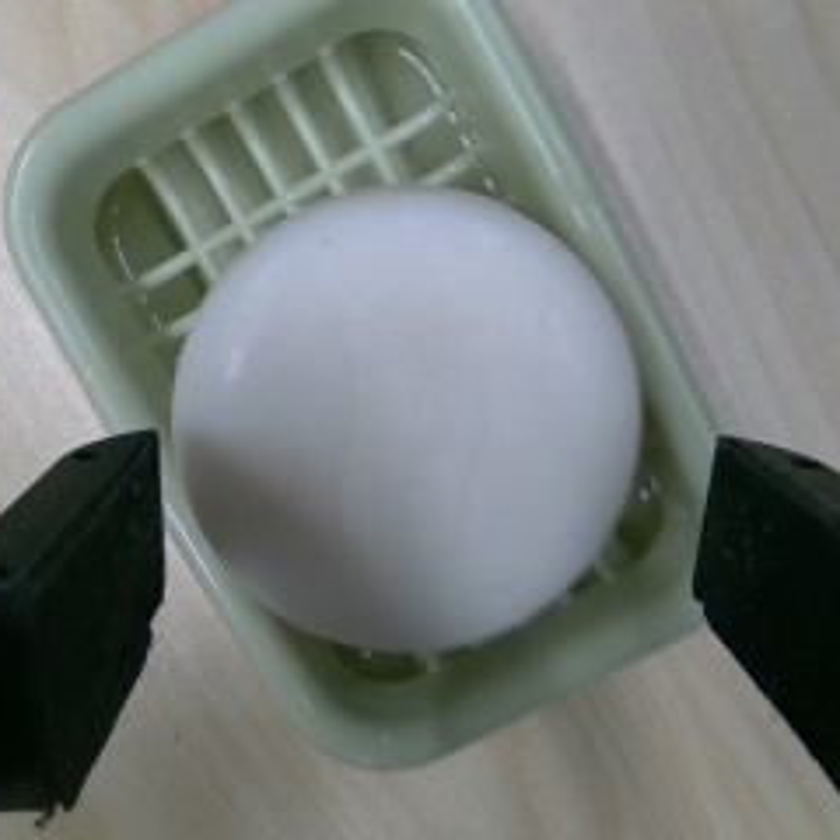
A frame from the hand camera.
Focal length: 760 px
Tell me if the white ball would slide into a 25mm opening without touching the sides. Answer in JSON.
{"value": false}
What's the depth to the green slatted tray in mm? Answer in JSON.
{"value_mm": 116}
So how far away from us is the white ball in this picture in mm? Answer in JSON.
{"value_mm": 100}
